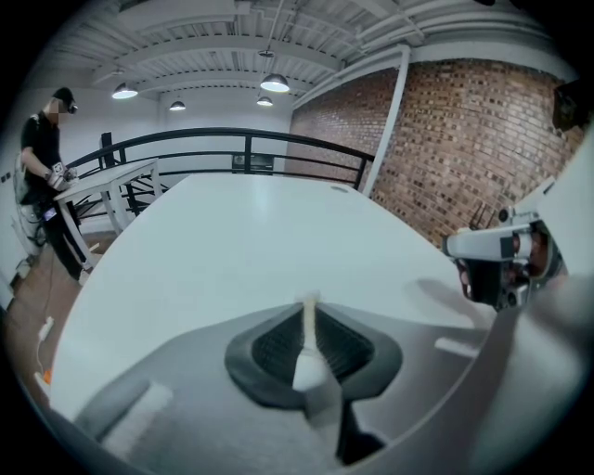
Input: Could you estimate how far point (392, 275) is from the camera?
Output: Around 16.8 cm.
Input: Which is farther from the spot the photo was taken from, point (415, 263) or point (402, 224)?
Output: Point (402, 224).
Input: how far is it point (392, 275) to point (415, 263)
Output: Around 7.6 cm.
Input: nearer the camera? point (321, 186) or point (413, 198)
Output: Point (321, 186).
Input: Is it more than 60 cm from the camera to point (329, 220)? Write 1 for yes and 0 for no.
Output: 0
